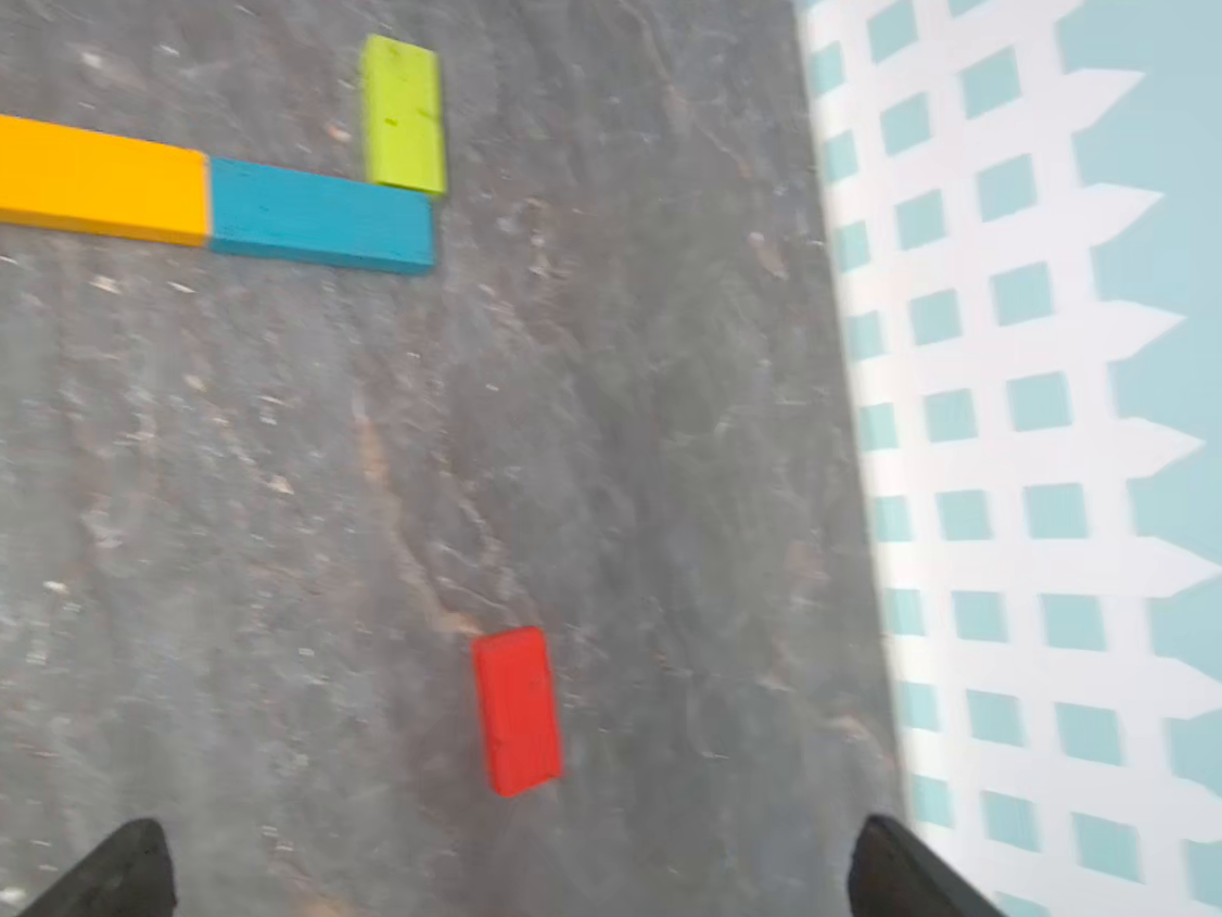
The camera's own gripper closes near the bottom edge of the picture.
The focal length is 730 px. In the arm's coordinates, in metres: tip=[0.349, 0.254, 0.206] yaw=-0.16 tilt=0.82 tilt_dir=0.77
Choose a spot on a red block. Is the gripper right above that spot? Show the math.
Red block: pixel (520, 713)
Going straight down, the gripper lands at: (213, 689)
Offset right in the picture ≈ 0.123 m
Offset up in the picture ≈ -0.016 m
Picture right, in the arm's axes = (cos(yaw), sin(yaw)) = (cos(-0.16), sin(-0.16)) = (0.987, -0.159)
Picture up, in the arm's axes = (-sin(yaw), cos(yaw)) = (0.159, 0.987)
Move = offset right · picture right + offset up · picture up = 0.123 · (0.987, -0.159) + (-0.016) · (0.159, 0.987) = (0.119, -0.035) m
New position = tip + move = (0.349, 0.254) + (0.119, -0.035) = (0.468, 0.219) m
Distance to move = √(0.119² + (-0.035)²) = 0.124 m
Lined up (within 0.02 m)? 0.124 ≥ 0.02, so no
